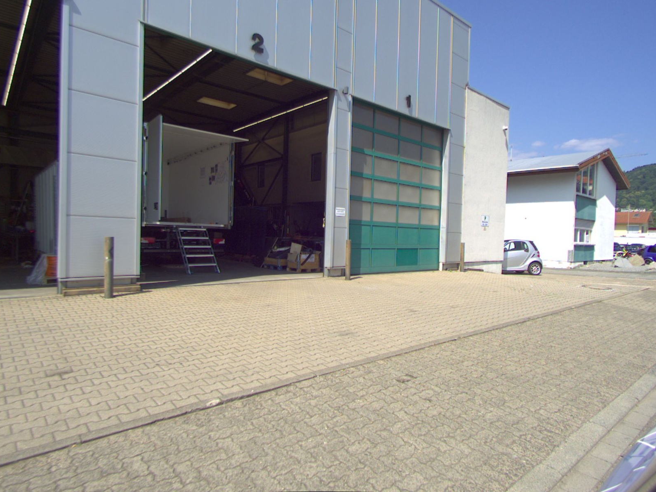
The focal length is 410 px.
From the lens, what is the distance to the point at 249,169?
2605 centimetres

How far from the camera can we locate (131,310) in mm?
6077

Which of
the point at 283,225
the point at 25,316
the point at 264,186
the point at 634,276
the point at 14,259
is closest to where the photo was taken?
the point at 25,316

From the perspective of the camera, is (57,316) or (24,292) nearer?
(57,316)

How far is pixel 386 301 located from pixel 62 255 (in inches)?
222

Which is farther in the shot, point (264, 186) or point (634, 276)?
point (264, 186)

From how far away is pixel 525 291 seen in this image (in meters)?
10.4

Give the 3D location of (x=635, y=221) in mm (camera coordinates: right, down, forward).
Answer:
(58181, -4522, 77589)

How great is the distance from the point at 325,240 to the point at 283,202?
12.6 m

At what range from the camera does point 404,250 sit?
12.9 m

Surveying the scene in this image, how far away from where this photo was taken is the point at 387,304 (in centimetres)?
760

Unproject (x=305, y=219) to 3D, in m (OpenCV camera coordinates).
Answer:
(-1.32, -1.47, 23.40)

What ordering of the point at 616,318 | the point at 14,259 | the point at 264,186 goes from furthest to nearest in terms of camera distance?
the point at 264,186
the point at 14,259
the point at 616,318

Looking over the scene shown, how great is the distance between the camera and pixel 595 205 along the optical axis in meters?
24.4

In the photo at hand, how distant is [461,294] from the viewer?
9451 millimetres

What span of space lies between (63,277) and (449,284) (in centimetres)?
874

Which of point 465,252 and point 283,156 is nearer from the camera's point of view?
point 465,252

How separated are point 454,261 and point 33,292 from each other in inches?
475

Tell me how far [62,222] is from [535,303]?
913 cm

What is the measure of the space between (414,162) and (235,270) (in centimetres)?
649

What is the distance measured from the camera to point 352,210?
37.3 feet

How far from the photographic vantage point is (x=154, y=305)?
21.3 ft

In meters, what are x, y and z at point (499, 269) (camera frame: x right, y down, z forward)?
(7.02, 0.90, 16.70)
